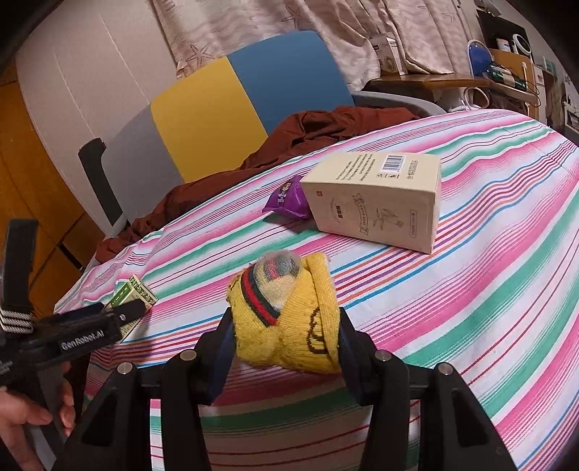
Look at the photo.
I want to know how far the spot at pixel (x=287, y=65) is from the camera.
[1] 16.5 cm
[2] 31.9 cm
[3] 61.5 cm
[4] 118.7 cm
3
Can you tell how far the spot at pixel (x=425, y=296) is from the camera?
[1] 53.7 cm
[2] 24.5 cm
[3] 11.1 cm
3
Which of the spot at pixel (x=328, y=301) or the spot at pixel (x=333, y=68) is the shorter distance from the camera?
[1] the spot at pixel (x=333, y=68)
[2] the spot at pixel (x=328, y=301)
2
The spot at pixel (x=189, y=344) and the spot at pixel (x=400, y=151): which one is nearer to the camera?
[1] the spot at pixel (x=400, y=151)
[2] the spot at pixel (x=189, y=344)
2
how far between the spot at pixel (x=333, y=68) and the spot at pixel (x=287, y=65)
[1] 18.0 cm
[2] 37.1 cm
1
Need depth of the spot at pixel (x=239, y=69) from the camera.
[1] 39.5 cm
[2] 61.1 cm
2
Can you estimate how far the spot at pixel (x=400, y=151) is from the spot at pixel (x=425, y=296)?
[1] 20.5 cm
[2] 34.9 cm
1
